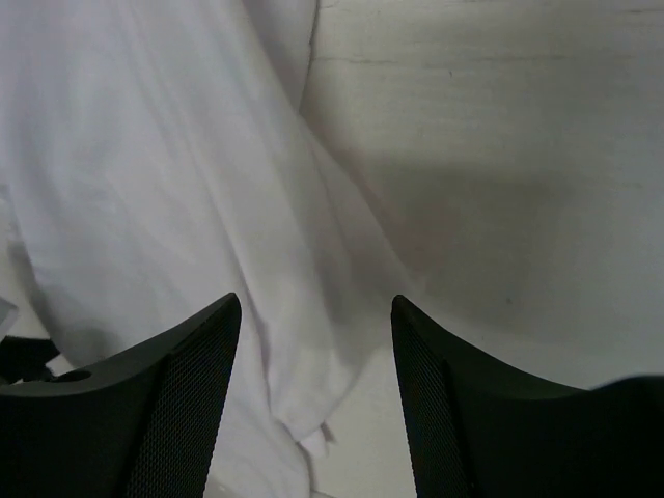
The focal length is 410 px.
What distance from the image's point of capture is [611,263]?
0.129m

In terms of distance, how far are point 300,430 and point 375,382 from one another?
0.091 m

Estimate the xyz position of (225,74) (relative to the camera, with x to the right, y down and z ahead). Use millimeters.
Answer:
(-38, -65, 145)

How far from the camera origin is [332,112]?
0.137m

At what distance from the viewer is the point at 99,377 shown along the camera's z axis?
73mm

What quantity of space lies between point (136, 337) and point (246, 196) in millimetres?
206

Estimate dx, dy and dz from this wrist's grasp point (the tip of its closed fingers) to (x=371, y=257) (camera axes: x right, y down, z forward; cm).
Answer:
(2.3, -1.6, 2.0)

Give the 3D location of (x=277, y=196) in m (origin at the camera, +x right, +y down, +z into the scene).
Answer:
(-0.023, -0.025, 0.170)

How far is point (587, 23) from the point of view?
3.81 inches

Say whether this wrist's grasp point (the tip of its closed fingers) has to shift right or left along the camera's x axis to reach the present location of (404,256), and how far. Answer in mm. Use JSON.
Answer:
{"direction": "right", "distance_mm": 35}

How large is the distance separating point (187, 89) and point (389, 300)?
0.119 metres

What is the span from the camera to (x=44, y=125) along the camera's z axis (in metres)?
0.210

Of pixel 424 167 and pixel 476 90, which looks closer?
pixel 476 90

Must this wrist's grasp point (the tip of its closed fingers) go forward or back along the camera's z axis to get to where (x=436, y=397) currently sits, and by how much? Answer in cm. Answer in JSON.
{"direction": "back", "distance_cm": 6.5}

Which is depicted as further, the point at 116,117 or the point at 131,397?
the point at 116,117

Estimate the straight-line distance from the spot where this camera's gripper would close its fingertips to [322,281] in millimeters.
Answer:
41

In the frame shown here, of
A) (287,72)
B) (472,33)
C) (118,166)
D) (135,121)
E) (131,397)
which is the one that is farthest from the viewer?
(118,166)

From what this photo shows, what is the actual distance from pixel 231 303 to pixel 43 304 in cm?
32.4

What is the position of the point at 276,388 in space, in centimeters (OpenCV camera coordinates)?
(-3.6, 8.5, 26.0)

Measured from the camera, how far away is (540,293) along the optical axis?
14.6 cm

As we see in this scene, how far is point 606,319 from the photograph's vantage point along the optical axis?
141 mm

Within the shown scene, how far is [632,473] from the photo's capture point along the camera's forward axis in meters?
0.035

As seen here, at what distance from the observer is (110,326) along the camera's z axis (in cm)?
32.8

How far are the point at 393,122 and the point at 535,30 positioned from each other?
0.149ft

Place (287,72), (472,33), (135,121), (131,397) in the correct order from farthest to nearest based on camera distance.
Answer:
(135,121)
(287,72)
(472,33)
(131,397)

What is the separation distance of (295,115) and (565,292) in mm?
114

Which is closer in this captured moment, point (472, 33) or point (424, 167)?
point (472, 33)
